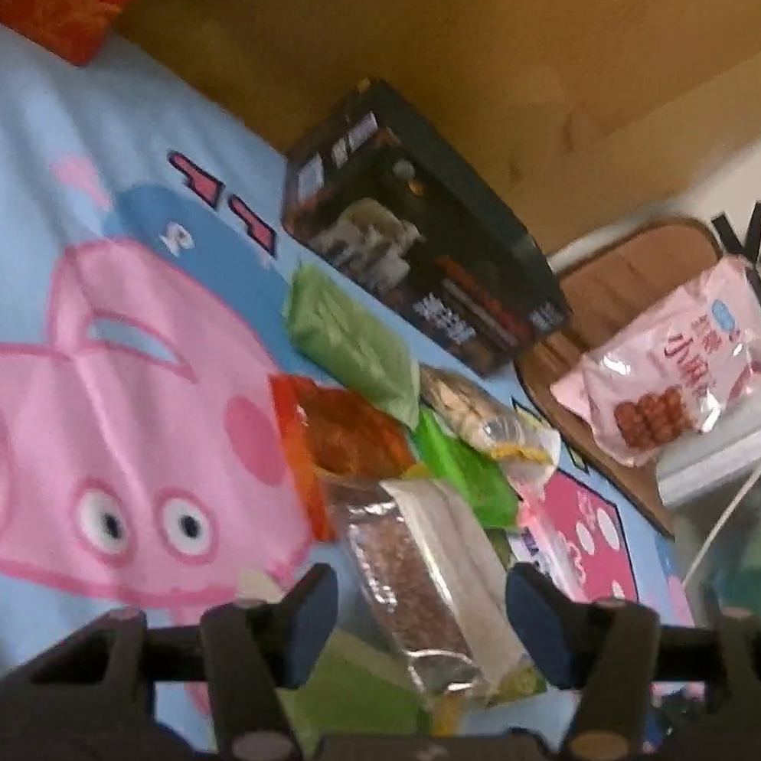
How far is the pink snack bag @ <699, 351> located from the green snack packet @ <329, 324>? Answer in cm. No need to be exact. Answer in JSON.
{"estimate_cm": 39}

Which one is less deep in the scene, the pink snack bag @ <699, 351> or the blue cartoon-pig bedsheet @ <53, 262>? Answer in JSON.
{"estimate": "blue cartoon-pig bedsheet"}

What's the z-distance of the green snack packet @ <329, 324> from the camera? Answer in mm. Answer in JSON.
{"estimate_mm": 237}

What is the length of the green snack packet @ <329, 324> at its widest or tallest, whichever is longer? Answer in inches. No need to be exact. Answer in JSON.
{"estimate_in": 3}

